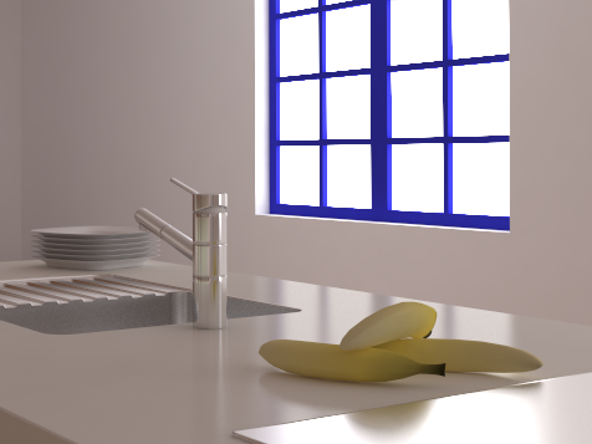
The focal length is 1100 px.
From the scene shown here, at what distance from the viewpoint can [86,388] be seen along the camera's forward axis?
1.04 meters

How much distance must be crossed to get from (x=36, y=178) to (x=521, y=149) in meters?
4.50

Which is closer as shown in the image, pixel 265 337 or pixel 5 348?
pixel 5 348

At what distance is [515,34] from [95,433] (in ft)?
12.6

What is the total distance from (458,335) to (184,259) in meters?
5.12

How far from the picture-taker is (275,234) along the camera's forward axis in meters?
5.74

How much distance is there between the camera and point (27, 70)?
8.06 metres

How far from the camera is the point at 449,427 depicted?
90 centimetres

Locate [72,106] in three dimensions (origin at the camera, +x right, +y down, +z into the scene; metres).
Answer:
(-1.54, -0.80, 7.50)

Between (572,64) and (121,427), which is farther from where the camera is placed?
(572,64)

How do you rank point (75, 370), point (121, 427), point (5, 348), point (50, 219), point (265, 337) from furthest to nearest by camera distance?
point (50, 219)
point (265, 337)
point (5, 348)
point (75, 370)
point (121, 427)

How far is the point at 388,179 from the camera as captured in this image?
5.22 m

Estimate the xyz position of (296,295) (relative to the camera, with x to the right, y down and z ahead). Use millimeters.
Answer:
(0, 115, 1755)

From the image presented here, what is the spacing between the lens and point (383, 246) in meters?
5.11

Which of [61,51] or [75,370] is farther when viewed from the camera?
[61,51]

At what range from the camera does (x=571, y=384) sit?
1.07 m

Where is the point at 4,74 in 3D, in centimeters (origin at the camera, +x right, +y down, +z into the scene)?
(-219, -111, 808)

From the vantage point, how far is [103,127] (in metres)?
7.16

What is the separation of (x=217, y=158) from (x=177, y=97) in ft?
1.81

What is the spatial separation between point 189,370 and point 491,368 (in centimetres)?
30

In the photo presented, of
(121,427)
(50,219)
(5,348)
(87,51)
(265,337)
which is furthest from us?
(50,219)

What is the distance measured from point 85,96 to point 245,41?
1.87 m

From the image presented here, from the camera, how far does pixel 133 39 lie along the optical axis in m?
6.82
